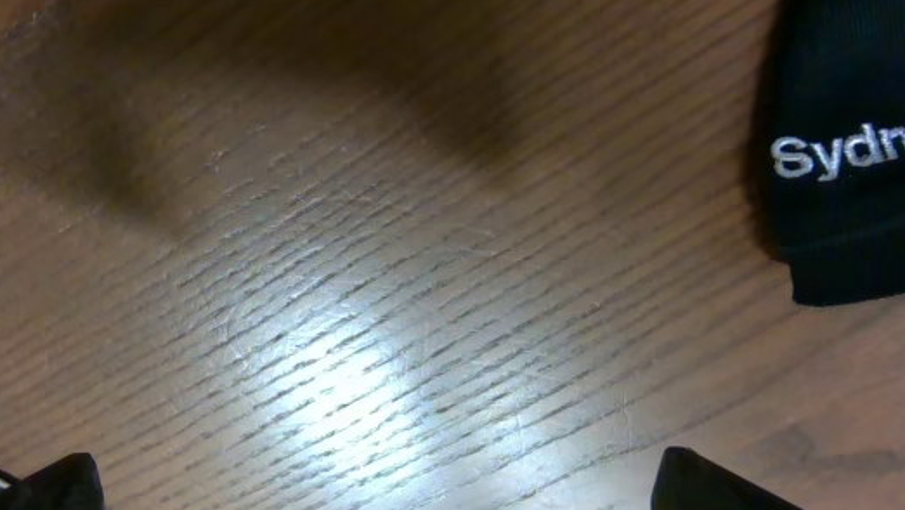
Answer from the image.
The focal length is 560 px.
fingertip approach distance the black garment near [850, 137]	5 centimeters.
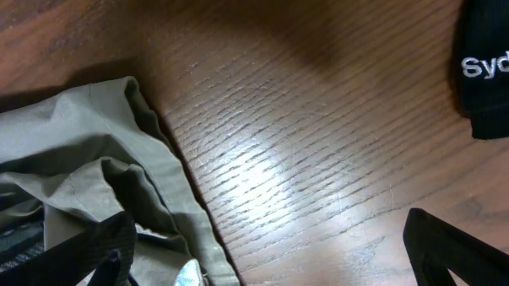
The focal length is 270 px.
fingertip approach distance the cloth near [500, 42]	5 centimeters.
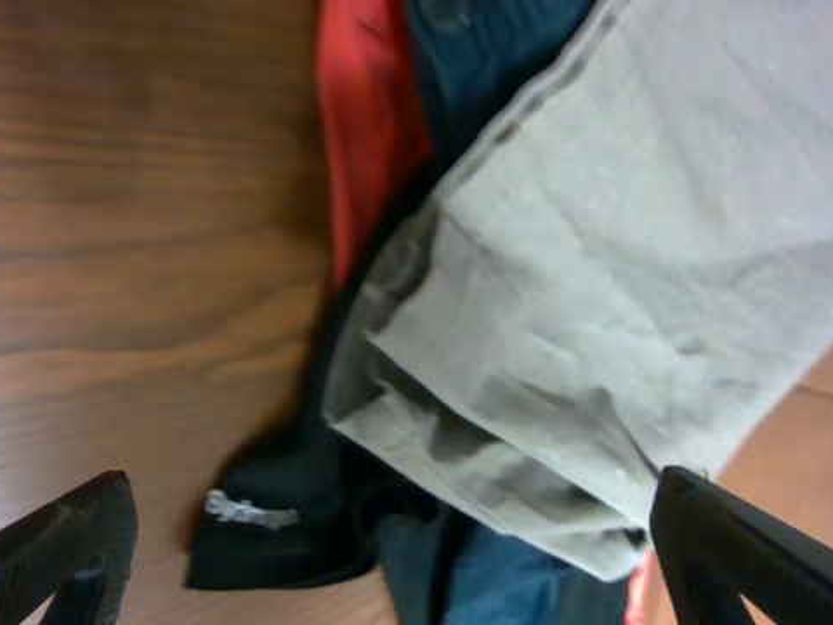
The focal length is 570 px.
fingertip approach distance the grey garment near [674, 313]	15 centimeters.
